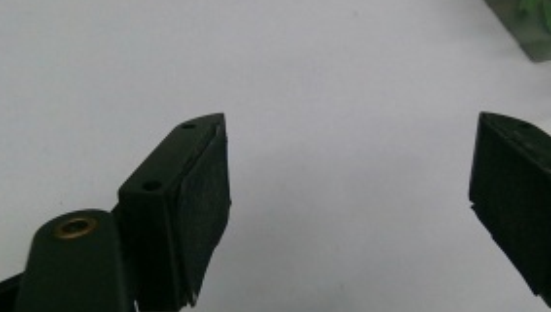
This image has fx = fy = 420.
what is distance of the point at [335, 234] to the camera
In inches, please. Just the number. -> 6.1
what is distance of the point at [55, 285] to the camera
In inches, please. Just the number. -> 2.4
what is distance of the point at [45, 240] to the camera
In inches, please. Just the number. -> 2.8
what is distance of the point at [137, 242] to the camera
In inches, please. Just the number. -> 3.0
